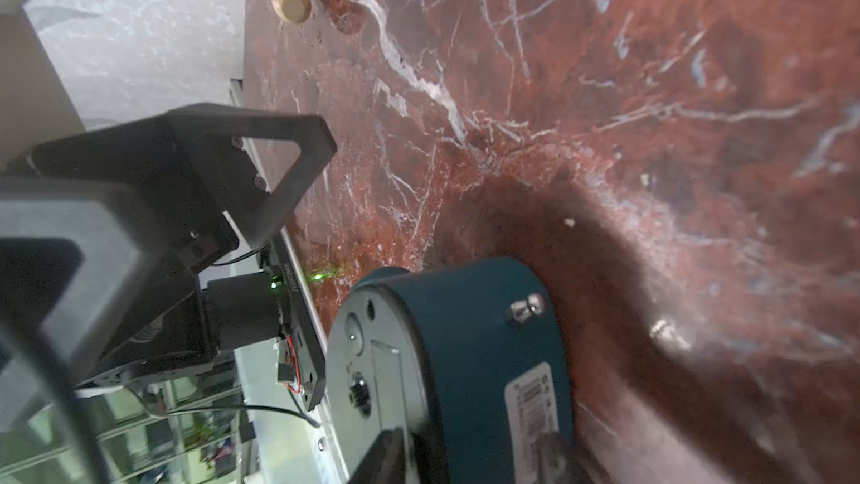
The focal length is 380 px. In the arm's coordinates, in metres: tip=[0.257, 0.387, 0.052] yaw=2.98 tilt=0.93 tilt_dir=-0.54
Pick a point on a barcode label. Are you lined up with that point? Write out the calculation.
Barcode label: at (529, 392)
Spot straight below the gripper: (469, 445)
Error right in the image ≈ 0.002 m
Error up in the image ≈ 0.007 m
Image right, in the arm's axes = (cos(yaw), sin(yaw)) = (cos(2.98), sin(2.98)) = (-0.987, 0.161)
Image up, in the arm's axes = (-sin(yaw), cos(yaw)) = (-0.161, -0.987)
Move = error right × image right + error up × image up = 0.002 × (-0.987, 0.161) + 0.007 × (-0.161, -0.987) = (-0.003, -0.007) m
Goal = tip + move = (0.257, 0.387) + (-0.003, -0.007) = (0.254, 0.380) m
Distance to move = √((-0.003)² + (-0.007)²) = 0.008 m
Lined up (within 0.02 m)? 0.008 < 0.02, so yes
